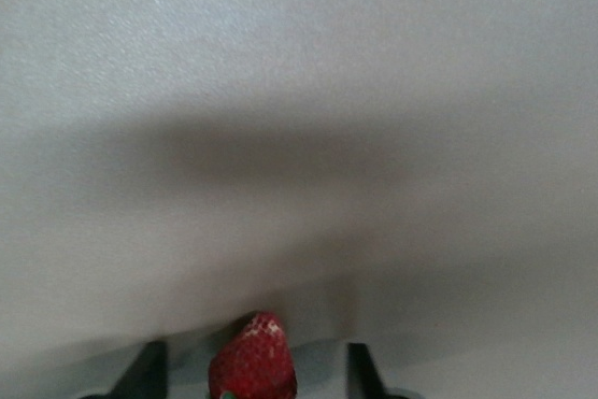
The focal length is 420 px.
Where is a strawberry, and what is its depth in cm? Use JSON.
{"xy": [252, 376], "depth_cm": 12.9}
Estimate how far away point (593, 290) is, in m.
0.162
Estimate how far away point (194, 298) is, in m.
0.145
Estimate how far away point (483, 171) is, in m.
0.145
